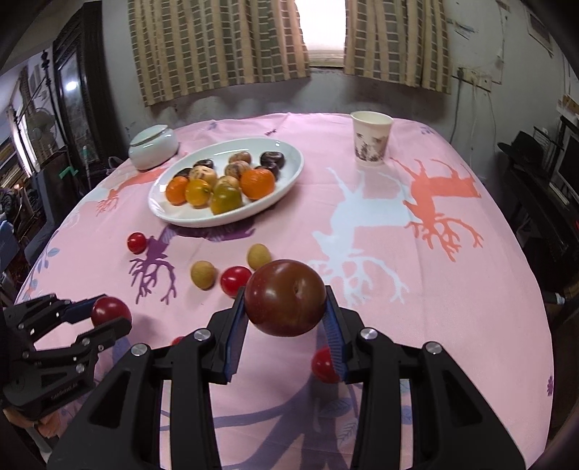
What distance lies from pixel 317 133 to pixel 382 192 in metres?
0.240

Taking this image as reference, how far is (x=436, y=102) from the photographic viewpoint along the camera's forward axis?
0.719 m

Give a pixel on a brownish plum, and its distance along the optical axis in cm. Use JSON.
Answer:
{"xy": [285, 298], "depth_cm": 9.4}

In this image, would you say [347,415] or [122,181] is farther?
[122,181]

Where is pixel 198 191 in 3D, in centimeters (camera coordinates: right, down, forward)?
(-12.2, -6.2, 28.7)

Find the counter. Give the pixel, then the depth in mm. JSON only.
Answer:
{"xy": [452, 289], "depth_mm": 173}

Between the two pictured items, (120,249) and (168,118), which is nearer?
(120,249)

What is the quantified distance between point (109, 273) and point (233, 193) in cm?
21.9

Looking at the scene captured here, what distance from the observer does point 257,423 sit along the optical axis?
0.407 feet

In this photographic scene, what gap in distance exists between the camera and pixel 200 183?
11.40 inches

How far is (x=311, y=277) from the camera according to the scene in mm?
102

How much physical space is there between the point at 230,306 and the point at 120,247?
22.2 cm

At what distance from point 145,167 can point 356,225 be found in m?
0.501

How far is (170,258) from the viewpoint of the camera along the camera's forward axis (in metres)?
0.250

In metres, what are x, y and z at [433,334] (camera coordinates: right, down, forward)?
(0.129, 0.087, 0.151)

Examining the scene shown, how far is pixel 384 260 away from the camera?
0.707 ft

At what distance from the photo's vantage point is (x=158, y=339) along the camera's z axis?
0.177 m

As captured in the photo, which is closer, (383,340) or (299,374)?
(383,340)

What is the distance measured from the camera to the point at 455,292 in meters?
0.170
